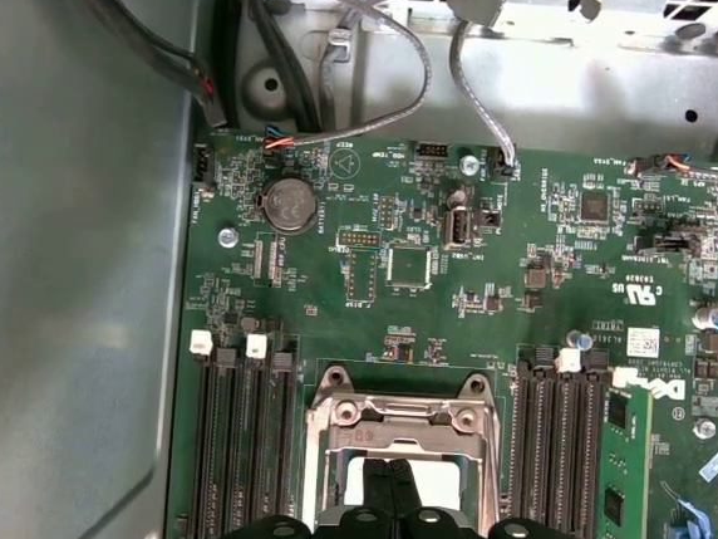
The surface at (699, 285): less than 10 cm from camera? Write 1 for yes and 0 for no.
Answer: 0
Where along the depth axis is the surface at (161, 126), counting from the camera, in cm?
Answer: It's about 17.3 cm away.
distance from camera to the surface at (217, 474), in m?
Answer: I'd say 0.190 m.
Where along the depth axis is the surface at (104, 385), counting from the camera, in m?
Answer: The depth is 0.142 m.
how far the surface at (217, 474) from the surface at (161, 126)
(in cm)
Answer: They're about 13.1 cm apart.
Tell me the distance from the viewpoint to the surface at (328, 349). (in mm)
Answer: I'd estimate 196 mm.
